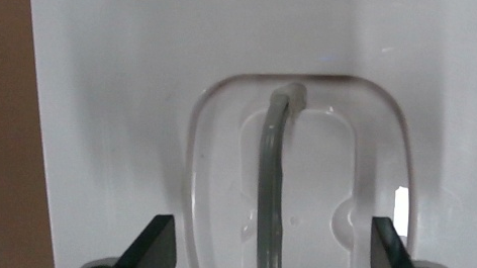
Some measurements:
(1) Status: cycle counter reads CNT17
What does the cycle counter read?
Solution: It reads CNT17.
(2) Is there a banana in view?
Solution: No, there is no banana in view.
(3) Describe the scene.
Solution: A long, slightly curved grey-green strip runs over a clear or whitish rounded rectangular item on a white surface. Dark gripper fingers show at the bottom, and a brown area runs along the left edge.
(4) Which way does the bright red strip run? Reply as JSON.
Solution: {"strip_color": "grey-green", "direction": "roughly top to bottom", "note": "the strip is not bright red"}
(5) Which vertical way does the arm shift, in its camera's picture, to aim straight at the point at 271,181? Answer in JSON.
Solution: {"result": "up"}
(6) Give me the depth of the point at 271,181. Give it in centimetres. Answer in JSON.
Solution: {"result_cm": 15.7}
